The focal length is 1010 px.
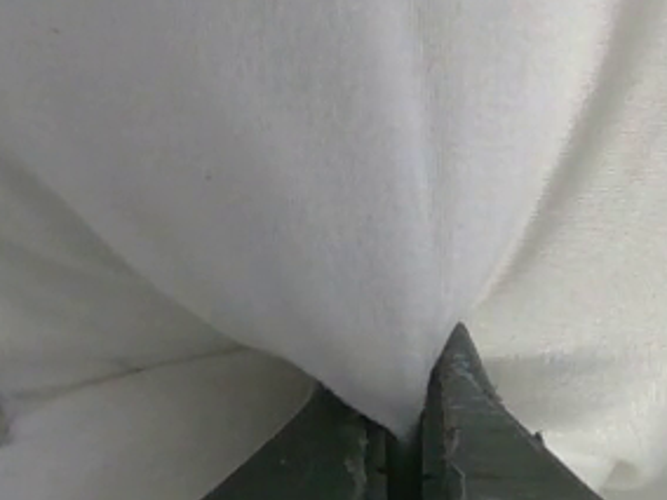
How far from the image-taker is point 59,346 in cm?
16.0

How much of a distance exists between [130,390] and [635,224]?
3.37 inches

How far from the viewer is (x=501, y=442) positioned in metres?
0.097

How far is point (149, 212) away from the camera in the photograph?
5.78 inches

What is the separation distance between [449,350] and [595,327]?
0.168ft

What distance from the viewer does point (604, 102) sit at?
158 millimetres

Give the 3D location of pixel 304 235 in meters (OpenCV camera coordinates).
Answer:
(-0.004, -0.002, 0.138)

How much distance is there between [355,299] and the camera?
135mm

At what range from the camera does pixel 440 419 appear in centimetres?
10.5

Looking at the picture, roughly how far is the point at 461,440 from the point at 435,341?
3.7 cm

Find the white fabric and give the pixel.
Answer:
(480, 12)

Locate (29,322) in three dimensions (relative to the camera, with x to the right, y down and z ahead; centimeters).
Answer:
(-4.6, 1.1, 16.0)

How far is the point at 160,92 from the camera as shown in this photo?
5.67 inches

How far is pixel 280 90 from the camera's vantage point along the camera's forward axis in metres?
0.140
